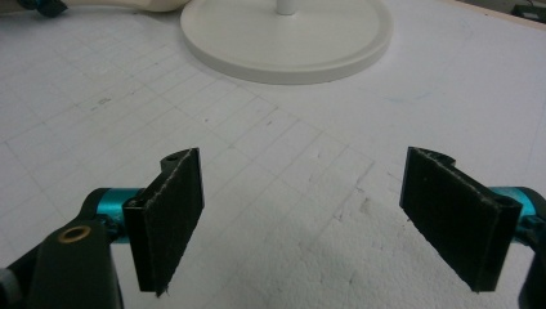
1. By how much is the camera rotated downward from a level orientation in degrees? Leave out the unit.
51
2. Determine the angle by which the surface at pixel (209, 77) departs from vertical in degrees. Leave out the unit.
90
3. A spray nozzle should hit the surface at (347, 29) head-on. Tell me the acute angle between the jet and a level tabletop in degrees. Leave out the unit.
89
